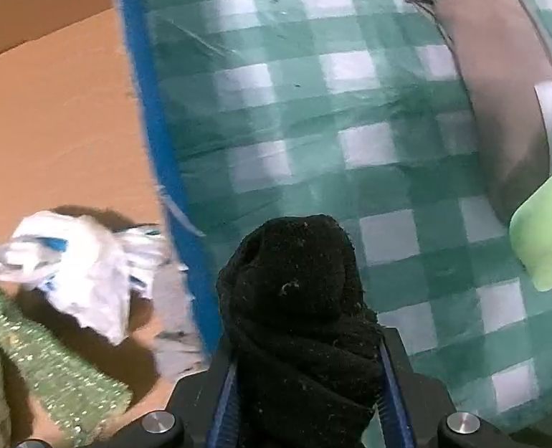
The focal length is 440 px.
1. Pixel (222,345) or the green glittery cloth @ (51,373), farther from camera?
The green glittery cloth @ (51,373)
2. Is pixel (522,152) less than 38 cm from the camera?
Yep
3. the depth at the white crumpled bag @ (81,265)? Round it.
22 cm
4. Would you say the black sock @ (298,315) sits under 16 cm away from the camera?
Yep
5. Does pixel (143,222) fall at a range of less than 50 cm from the camera?
Yep
